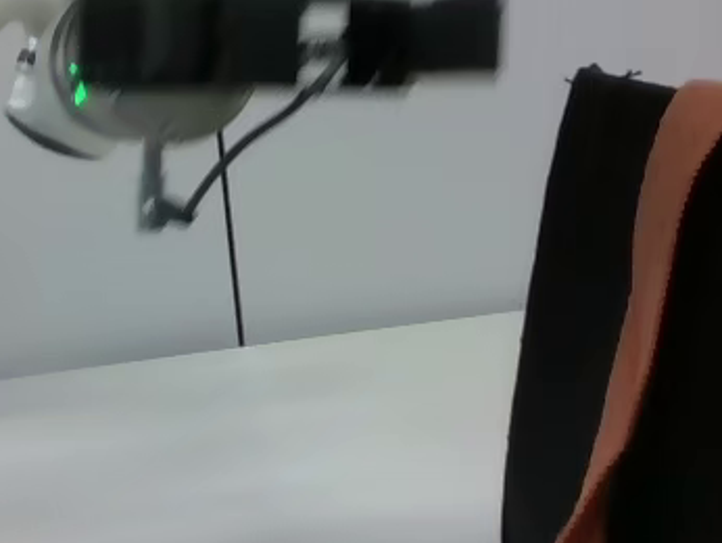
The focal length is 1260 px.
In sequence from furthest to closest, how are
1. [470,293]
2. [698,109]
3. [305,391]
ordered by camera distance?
[470,293], [305,391], [698,109]

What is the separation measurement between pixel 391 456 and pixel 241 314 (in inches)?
8.72

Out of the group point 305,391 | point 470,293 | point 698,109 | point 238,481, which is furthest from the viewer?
point 470,293

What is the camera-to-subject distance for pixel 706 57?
0.876 meters

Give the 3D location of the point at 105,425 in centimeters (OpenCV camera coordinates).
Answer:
(-15.1, 9.1, 74.4)

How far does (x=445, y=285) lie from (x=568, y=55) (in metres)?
0.175

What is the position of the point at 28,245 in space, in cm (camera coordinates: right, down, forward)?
(-21.9, -1.7, 81.9)

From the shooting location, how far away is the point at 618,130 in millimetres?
270

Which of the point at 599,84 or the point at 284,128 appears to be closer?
the point at 599,84

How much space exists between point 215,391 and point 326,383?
0.069 m

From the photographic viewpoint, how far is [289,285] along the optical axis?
0.854m

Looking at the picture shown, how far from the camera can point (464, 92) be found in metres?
0.850

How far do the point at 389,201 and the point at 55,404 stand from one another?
0.847 feet

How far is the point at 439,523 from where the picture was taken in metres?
0.593

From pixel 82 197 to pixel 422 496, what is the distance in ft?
1.079

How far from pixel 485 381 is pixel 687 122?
0.514 metres

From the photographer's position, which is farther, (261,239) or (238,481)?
(261,239)

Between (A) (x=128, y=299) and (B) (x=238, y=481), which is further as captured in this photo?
(A) (x=128, y=299)

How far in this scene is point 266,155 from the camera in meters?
0.833

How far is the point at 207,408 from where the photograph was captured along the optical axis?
75.3cm

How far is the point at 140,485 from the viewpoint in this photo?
659 millimetres

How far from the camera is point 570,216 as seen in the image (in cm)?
27.9

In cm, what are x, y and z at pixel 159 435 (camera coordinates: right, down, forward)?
(-11.5, 9.4, 72.0)
